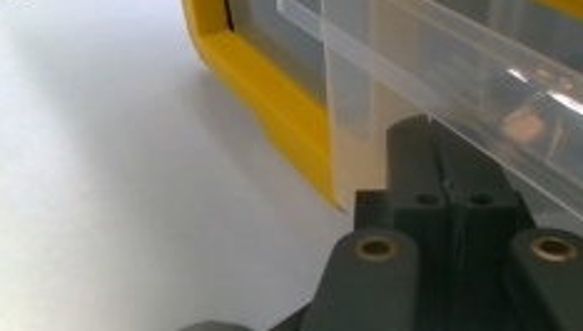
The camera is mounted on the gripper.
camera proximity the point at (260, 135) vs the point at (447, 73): The point at (447, 73)
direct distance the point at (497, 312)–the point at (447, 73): 3.7 cm
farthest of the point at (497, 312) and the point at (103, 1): The point at (103, 1)
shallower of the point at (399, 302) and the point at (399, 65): The point at (399, 302)
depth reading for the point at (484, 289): 7.6 cm
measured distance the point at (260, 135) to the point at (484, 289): 16.9 cm
